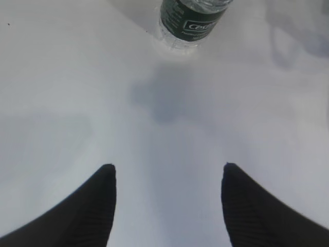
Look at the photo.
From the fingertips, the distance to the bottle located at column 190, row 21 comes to 13.1 cm.
